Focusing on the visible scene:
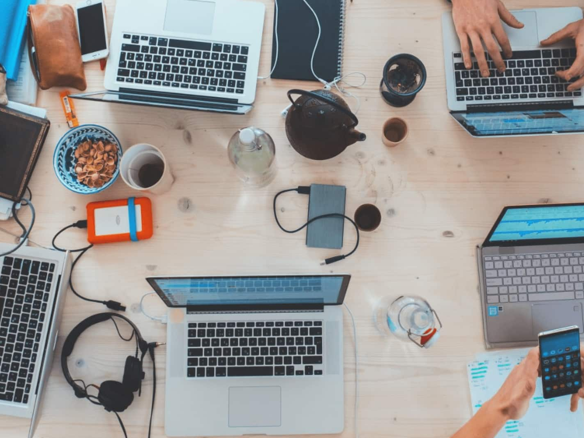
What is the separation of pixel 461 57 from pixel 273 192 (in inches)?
22.5

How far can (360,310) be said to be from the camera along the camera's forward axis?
109cm

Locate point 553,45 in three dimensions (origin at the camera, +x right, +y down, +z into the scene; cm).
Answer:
(64, -42, 112)

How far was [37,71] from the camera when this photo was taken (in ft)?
3.79

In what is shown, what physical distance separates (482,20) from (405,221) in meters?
0.51

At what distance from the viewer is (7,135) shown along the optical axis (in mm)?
1138

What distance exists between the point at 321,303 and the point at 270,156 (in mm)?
347

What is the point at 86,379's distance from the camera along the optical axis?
1086 millimetres

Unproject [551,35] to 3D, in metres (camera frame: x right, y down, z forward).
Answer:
(0.63, -0.44, 1.11)

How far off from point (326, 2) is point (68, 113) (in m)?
0.69

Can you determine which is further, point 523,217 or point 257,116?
point 257,116

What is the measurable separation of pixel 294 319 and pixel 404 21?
78 centimetres

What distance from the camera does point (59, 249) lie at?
1127 millimetres

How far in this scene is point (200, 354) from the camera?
1.07m

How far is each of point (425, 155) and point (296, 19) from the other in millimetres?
467

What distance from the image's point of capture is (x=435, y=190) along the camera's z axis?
1129 mm

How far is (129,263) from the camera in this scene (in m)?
1.13

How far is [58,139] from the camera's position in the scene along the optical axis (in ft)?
3.84

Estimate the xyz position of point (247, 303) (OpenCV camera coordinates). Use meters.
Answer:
(-0.10, 0.19, 1.05)

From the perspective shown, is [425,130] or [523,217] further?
[425,130]
